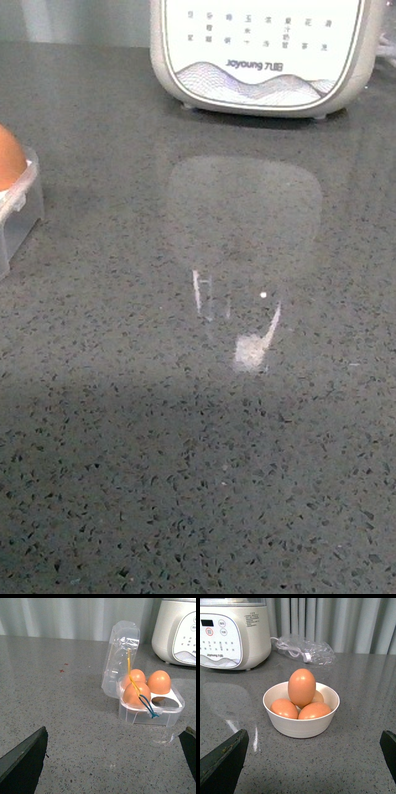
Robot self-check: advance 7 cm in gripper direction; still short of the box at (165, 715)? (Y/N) Y
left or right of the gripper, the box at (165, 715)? Right
